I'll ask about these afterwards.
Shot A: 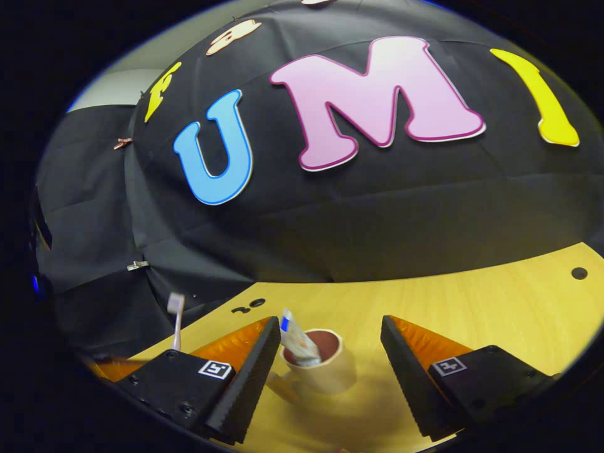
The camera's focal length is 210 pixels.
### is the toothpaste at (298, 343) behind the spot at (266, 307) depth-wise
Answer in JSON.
{"estimate": false}

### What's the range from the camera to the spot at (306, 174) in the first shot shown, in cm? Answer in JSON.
{"estimate_cm": 40.2}

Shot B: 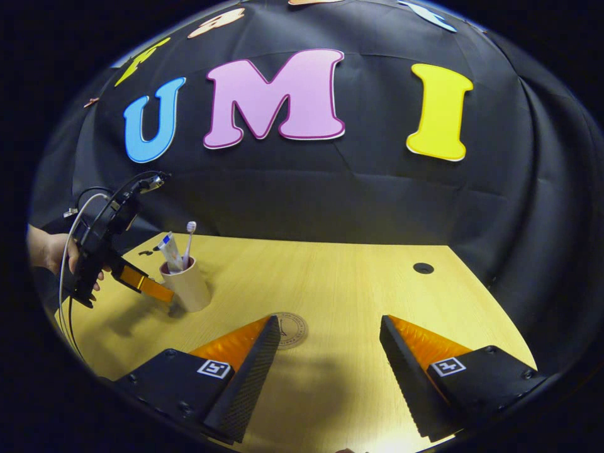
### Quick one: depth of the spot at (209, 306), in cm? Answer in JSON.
{"estimate_cm": 36.9}

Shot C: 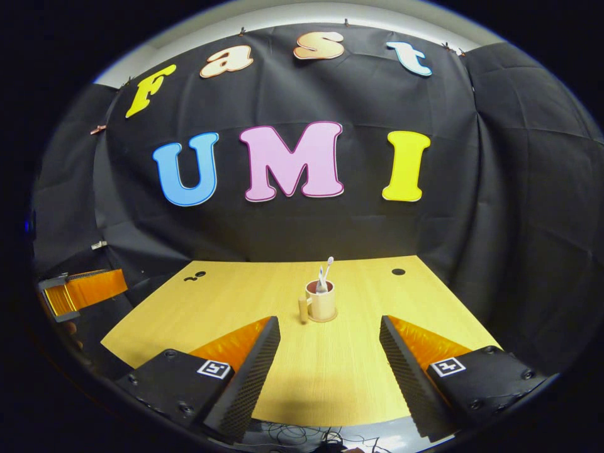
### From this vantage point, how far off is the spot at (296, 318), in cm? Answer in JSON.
{"estimate_cm": 46.2}

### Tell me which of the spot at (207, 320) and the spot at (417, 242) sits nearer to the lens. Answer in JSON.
{"estimate": "spot at (207, 320)"}

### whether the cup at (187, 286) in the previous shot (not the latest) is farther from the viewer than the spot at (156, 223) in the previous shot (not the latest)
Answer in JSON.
{"estimate": false}

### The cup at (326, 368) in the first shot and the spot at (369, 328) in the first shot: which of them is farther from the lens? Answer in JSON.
{"estimate": "spot at (369, 328) in the first shot"}

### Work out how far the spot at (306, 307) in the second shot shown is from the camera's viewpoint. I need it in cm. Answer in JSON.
{"estimate_cm": 35.9}

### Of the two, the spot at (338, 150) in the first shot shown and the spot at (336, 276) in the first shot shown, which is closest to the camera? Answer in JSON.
{"estimate": "spot at (338, 150) in the first shot shown"}

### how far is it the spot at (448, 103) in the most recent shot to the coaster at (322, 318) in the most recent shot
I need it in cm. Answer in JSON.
{"estimate_cm": 86.7}

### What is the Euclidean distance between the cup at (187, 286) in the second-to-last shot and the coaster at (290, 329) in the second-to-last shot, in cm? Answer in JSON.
{"estimate_cm": 21.6}

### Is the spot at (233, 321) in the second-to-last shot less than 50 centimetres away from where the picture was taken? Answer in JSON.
{"estimate": true}

